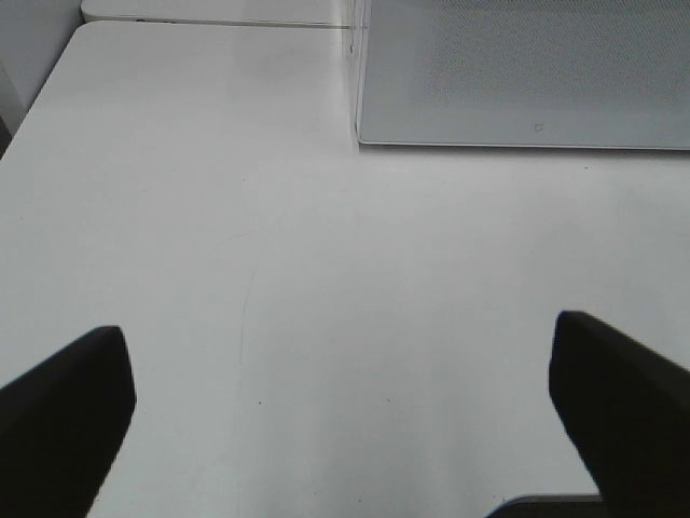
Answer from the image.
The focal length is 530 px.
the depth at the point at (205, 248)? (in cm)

approx. 45.4 centimeters

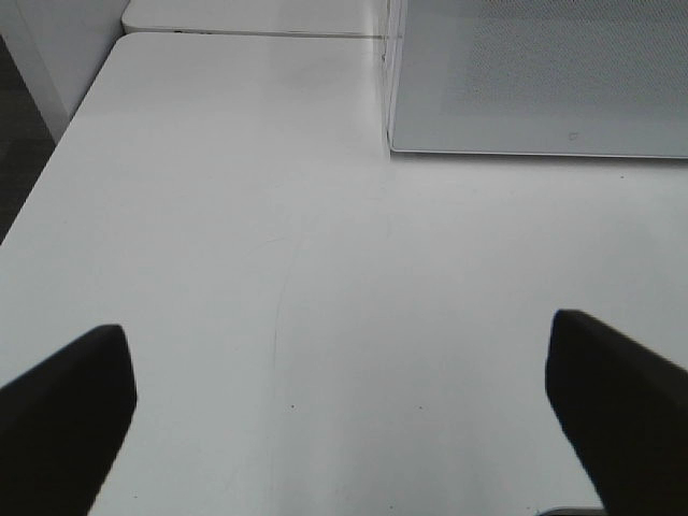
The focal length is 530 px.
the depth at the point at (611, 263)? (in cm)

approx. 45.7 centimeters

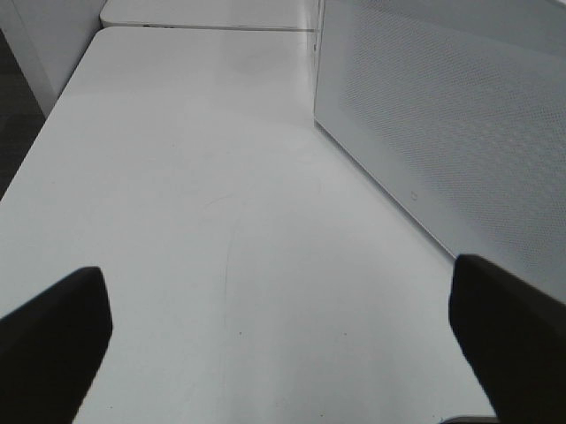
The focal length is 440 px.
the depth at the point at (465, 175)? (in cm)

approx. 36.5 centimeters

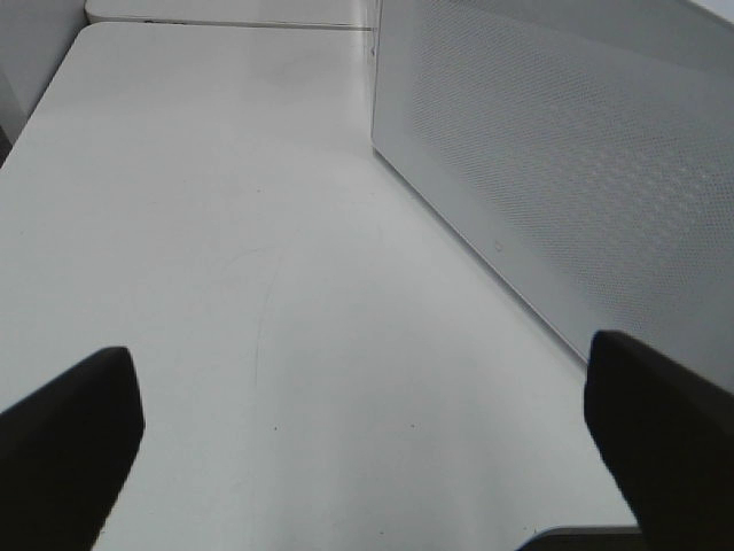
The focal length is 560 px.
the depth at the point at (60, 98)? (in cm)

approx. 60.0 centimeters

